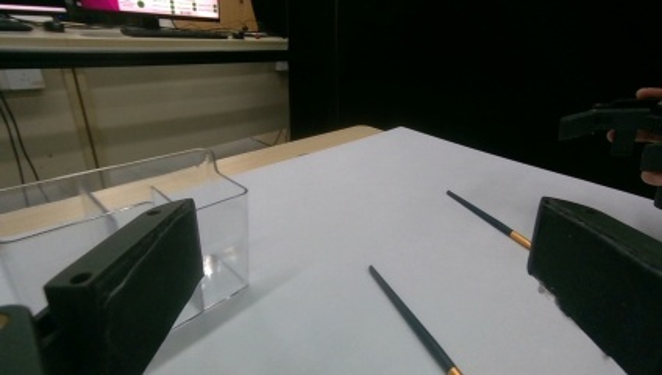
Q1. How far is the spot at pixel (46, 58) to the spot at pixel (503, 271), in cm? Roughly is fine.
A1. 107

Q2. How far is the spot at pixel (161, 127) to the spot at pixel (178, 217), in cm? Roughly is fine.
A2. 162

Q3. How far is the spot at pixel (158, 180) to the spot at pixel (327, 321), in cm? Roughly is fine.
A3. 16

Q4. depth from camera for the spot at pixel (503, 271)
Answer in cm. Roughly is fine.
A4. 32

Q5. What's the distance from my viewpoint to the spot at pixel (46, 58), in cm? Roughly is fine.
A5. 82

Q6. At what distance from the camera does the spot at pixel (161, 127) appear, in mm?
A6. 1505

